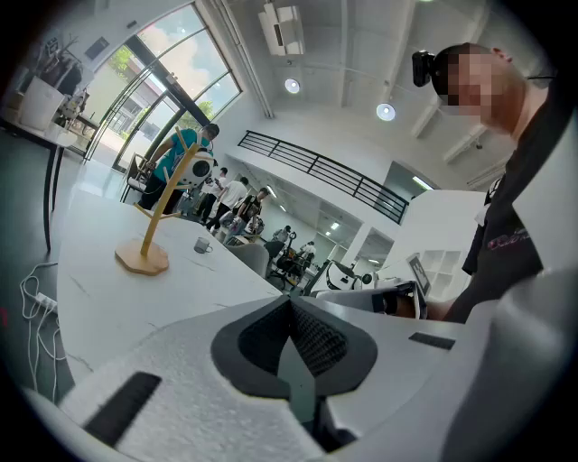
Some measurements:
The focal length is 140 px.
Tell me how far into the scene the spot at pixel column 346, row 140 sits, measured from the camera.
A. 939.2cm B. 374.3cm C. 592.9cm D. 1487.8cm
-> B
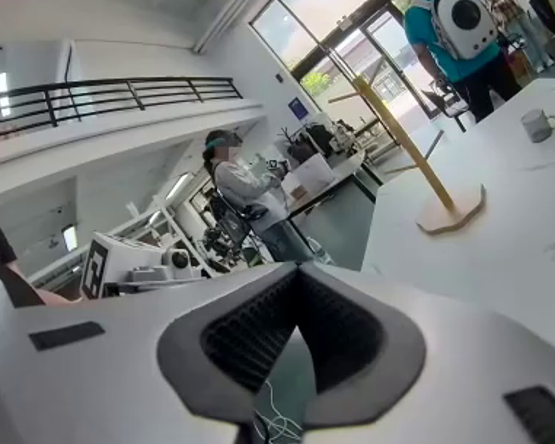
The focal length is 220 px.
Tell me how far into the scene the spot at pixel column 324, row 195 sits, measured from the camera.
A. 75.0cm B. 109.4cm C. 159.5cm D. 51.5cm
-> C
